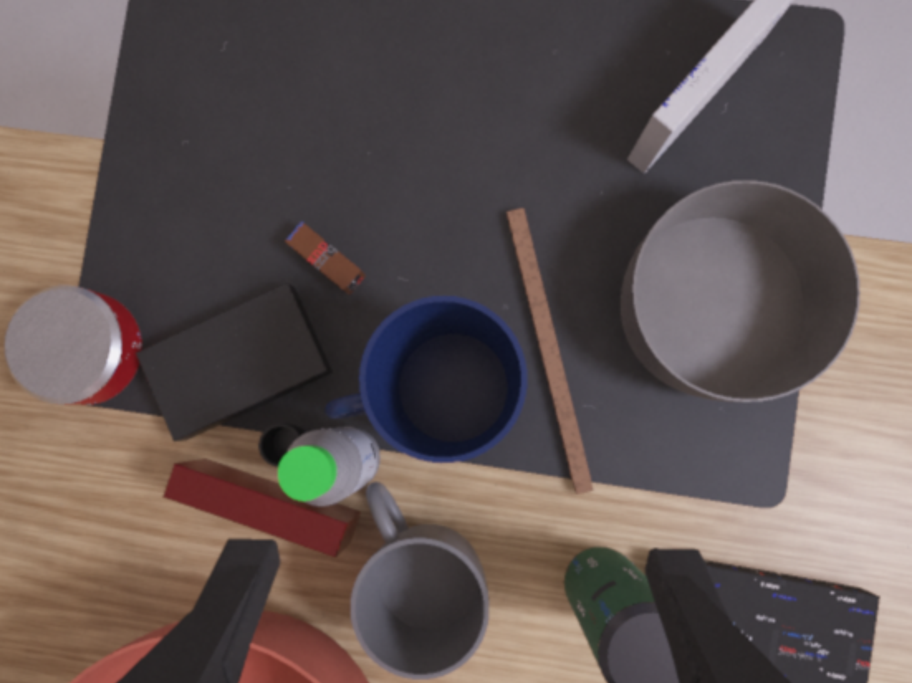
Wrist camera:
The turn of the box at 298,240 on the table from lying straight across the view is 40°.
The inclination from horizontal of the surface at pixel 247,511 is 0°.
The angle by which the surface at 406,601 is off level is 0°.
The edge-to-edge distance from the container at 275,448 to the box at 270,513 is 1.6 cm.
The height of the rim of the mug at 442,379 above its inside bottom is 11.6 cm.
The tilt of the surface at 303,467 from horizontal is 0°.
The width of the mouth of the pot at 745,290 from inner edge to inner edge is 13.9 cm.
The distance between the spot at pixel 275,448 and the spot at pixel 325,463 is 12.3 cm.
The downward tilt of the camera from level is 83°.
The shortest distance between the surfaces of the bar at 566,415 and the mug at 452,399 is 2.5 cm.
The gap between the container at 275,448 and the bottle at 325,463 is 0.6 cm.
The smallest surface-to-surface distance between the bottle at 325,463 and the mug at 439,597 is 0.4 cm.
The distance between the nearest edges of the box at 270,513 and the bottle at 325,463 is 1.1 cm.
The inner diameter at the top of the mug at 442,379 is 8.5 cm.
